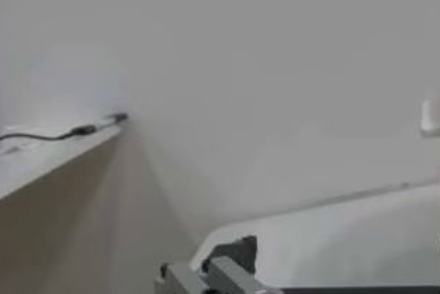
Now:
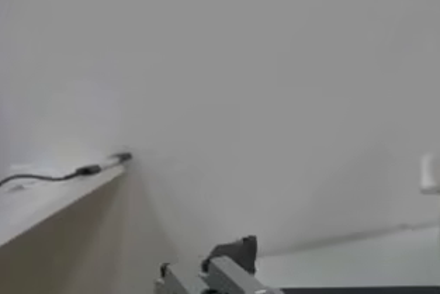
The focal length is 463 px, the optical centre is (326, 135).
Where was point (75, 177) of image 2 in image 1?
[70, 137]
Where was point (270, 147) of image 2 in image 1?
[267, 104]
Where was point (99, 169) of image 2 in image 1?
[94, 129]
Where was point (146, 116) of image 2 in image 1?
[141, 74]
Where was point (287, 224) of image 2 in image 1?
[286, 183]
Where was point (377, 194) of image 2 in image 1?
[376, 152]
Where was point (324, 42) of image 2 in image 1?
out of view
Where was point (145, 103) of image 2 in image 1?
[139, 61]
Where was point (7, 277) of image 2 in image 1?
[7, 240]
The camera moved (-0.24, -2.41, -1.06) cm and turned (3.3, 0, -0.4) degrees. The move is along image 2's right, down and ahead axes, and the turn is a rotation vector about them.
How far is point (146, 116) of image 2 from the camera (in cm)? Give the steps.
Match in image 1: (141, 74)
Lens distortion: small
With the camera's turn undone = (141, 74) rotated by (-3.3, 0, 0.4) degrees = (142, 100)
Shift in y = 100 - 116 = -16 px
Pixels from centre = 100 - 135 = -35 px
Depth = (focal length * move down - pixels from centre * move ahead) / shift = (463 * (-2.41) - (-35) * (-1.06)) / (-16) = (-1115.83 - 37.1) / (-16) = -1152.93 / (-16) = 72.1 cm
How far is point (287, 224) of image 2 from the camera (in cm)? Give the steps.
Match in image 1: (286, 183)
Lens distortion: small
With the camera's turn undone = (286, 183) rotated by (-3.3, 0, 0.4) degrees = (285, 210)
Shift in y = 210 - 224 = -14 px
Pixels from centre = 210 - 135 = 75 px
Depth = (focal length * move down - pixels from centre * move ahead) / shift = (463 * (-2.41) - 75 * (-1.06)) / (-14) = (-1115.83 - (-79.5)) / (-14) = -1036.33 / (-14) = 74.0 cm
